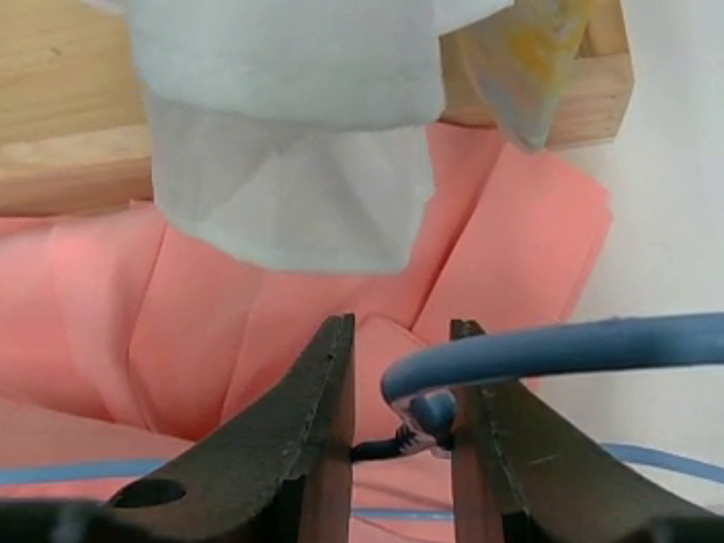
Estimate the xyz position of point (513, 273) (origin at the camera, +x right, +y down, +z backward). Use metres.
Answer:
(0.066, -0.001, -0.349)

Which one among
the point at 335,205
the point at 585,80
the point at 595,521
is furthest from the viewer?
the point at 585,80

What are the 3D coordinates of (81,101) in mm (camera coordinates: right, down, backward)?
(-151, -93, -448)

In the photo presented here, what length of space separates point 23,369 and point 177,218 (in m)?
0.197

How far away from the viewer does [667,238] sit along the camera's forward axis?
37.7 cm

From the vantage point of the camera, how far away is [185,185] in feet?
0.614

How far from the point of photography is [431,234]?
35.0 cm

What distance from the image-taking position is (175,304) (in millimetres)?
343

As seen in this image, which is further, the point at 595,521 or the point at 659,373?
the point at 659,373

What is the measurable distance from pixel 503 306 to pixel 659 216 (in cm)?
9.8

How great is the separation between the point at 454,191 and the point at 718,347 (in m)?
0.274

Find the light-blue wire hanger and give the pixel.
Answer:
(663, 335)

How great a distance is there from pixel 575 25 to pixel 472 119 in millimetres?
145

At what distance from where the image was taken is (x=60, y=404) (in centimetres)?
35.2

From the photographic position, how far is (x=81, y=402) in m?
0.351

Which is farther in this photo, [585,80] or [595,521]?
[585,80]

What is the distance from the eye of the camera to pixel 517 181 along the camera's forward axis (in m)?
0.351

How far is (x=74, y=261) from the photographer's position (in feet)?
1.155
